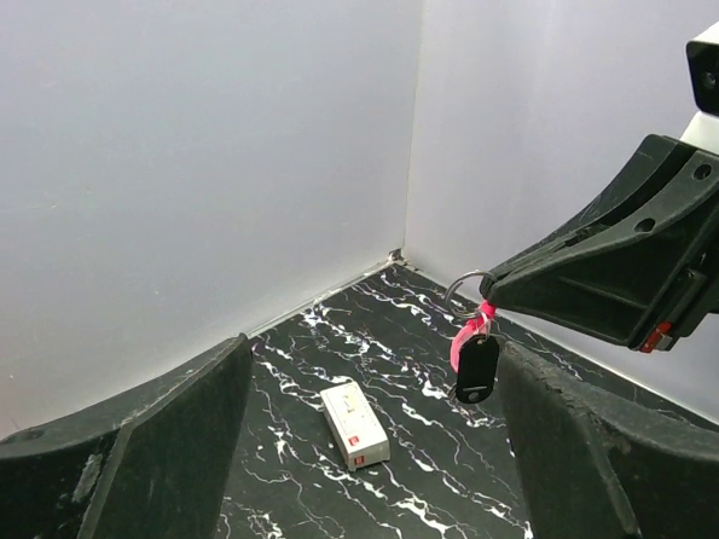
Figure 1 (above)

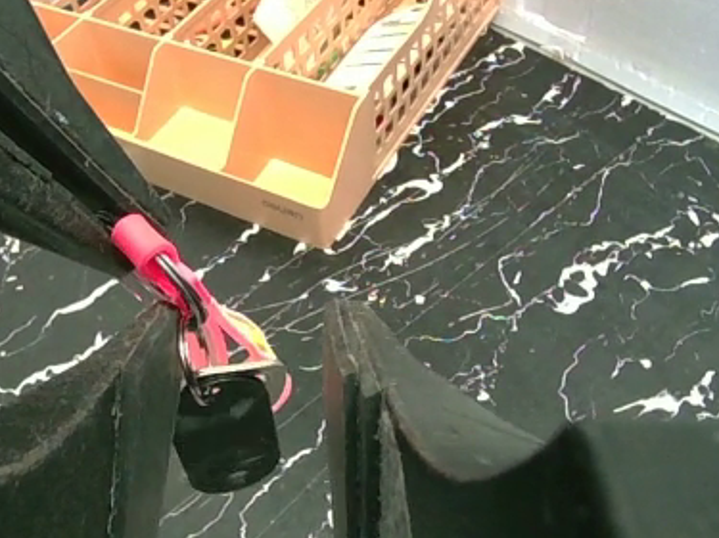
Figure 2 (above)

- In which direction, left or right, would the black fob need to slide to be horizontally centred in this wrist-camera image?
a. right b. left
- a
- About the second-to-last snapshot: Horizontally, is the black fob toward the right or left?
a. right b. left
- a
